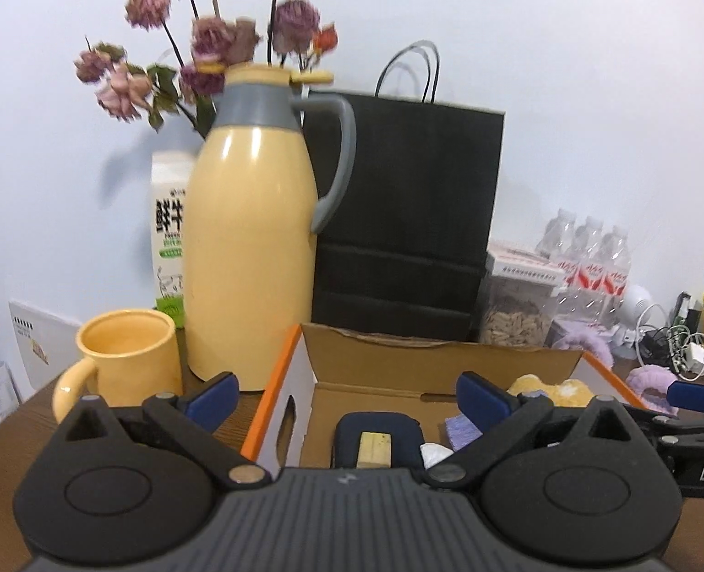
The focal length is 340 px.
[request] Does the camera see point (415, 55) at a greater distance than point (229, 219)? Yes or no?
[reply] yes
[request] How far is point (229, 219) to point (592, 217)?
[reply] 54.6 cm
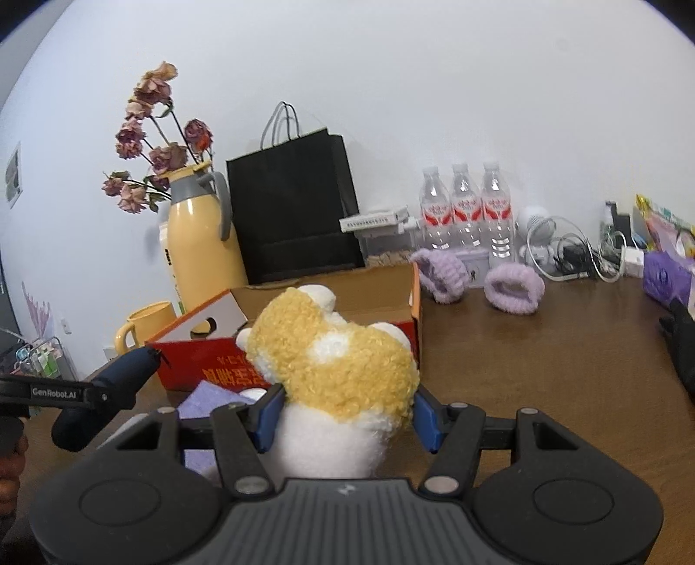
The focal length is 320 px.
[request] Does the camera see point (276, 412) at a greater distance than point (403, 134)? Yes or no?
[reply] no
[request] How far is point (196, 291) to point (471, 231)?
[reply] 53.2 cm
